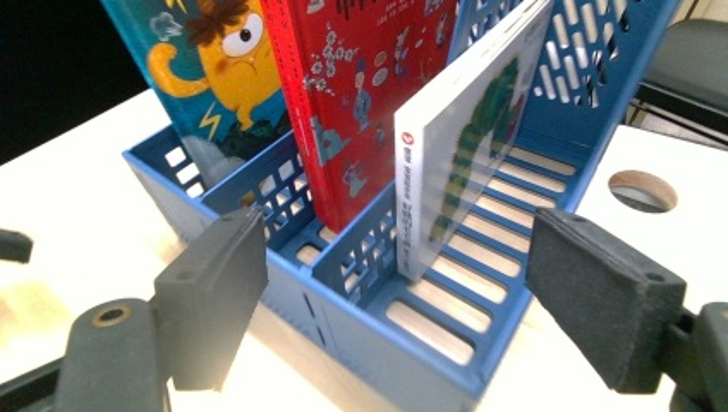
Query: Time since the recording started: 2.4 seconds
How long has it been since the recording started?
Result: 2.4 seconds
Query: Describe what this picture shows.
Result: Three children's books stand in a blue plastic organizer on a pale table, with a gripper's dark fingers in the foreground.
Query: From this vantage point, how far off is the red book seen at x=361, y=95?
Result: 24.1 cm
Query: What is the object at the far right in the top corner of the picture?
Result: It looks like part of a dark chair.
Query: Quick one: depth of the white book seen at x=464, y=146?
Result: 22.3 cm
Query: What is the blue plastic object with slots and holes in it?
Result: It is a divided holder that keeps books upright.
